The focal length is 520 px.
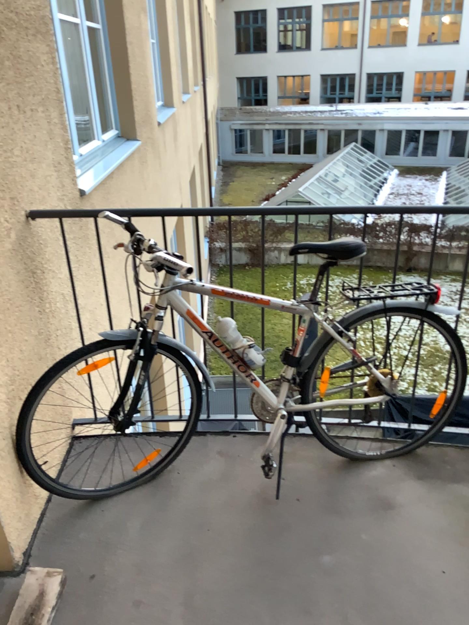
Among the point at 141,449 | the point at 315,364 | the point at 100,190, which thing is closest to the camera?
the point at 315,364

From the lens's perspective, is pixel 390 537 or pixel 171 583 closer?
pixel 171 583

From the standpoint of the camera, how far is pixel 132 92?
4176mm

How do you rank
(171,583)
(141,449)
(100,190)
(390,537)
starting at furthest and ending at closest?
1. (100,190)
2. (141,449)
3. (390,537)
4. (171,583)

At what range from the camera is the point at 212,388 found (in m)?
2.41

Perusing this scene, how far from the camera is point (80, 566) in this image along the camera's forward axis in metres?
1.72

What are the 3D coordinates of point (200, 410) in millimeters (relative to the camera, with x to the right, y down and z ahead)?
(-148, 468, 2305)

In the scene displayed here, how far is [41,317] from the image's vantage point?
2039mm

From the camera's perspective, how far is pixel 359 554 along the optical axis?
1.72m

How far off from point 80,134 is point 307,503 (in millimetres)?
2702

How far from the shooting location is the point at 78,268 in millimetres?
2693

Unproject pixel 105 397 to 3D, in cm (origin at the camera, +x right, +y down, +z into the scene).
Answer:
(-64, 46, 256)

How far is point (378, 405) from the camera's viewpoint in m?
2.29

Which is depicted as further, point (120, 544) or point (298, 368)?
point (298, 368)

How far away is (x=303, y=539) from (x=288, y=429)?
539 millimetres

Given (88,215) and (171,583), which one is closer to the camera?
(171,583)

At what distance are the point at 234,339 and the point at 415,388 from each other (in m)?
0.91

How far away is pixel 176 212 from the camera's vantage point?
1.86 m

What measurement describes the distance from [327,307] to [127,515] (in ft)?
3.50

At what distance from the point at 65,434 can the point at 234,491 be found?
2.44 feet

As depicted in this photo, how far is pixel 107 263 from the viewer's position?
3258 mm

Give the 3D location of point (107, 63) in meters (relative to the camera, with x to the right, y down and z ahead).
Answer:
(-0.93, -1.79, 3.82)

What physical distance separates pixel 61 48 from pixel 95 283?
56.9 inches
